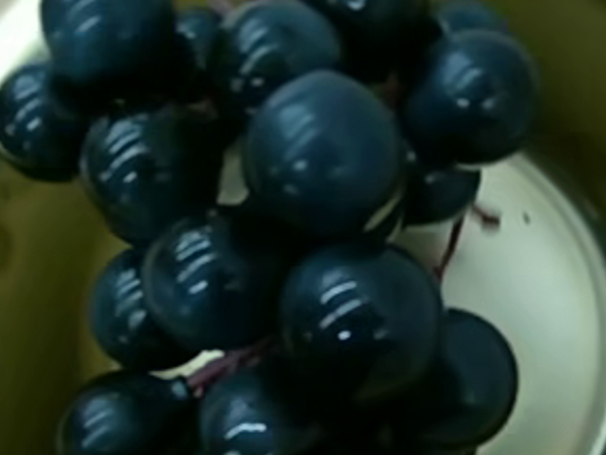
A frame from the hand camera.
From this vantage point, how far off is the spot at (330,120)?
It's roughly 9.4 cm from the lens.
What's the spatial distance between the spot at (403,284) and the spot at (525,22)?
7.5 cm
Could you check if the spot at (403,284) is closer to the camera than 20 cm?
Yes
